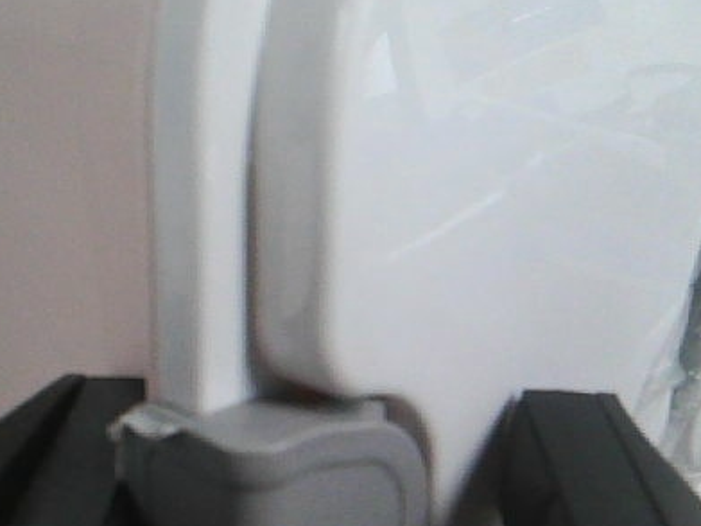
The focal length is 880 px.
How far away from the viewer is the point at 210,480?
0.08m

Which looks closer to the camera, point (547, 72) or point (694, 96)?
point (547, 72)

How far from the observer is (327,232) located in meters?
0.09

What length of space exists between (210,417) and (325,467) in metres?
0.01

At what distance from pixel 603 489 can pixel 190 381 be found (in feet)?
0.14

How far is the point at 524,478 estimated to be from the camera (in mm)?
101

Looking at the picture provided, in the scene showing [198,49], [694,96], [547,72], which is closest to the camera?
[198,49]

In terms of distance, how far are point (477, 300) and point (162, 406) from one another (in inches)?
1.46

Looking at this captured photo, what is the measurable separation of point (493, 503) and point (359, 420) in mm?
36

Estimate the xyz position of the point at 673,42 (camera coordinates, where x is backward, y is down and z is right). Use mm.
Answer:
(-120, -29, 43)

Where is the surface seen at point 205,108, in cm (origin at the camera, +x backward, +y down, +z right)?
(-8.3, -1.5, -1.4)

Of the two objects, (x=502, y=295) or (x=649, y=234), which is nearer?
(x=502, y=295)

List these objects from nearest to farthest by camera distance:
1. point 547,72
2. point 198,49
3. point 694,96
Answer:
point 198,49
point 547,72
point 694,96

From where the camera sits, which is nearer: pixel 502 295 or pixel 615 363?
pixel 502 295

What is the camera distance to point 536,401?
0.11m

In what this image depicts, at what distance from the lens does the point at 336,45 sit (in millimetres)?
82

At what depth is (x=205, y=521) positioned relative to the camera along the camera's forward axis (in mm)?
83

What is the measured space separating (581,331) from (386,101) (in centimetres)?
5.1

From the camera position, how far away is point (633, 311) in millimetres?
134

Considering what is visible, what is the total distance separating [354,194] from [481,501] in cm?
4.8

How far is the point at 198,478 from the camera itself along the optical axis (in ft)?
0.27

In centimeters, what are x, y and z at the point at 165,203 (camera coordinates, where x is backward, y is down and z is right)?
(-8.7, -0.6, -1.8)

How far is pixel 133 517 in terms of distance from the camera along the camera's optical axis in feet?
0.29
